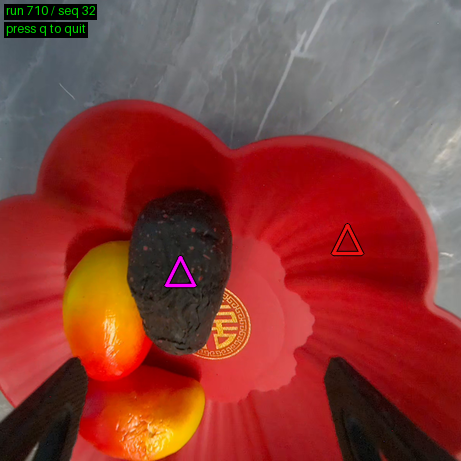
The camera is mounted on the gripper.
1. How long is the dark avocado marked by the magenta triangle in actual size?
7.8 centimeters.
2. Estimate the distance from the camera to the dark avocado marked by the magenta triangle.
10.5 centimeters.
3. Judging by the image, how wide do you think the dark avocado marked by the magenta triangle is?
4.5 centimeters.
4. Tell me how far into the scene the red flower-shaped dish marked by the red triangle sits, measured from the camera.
11.1 centimeters.
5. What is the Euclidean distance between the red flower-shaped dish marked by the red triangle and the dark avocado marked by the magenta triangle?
7.3 centimeters.
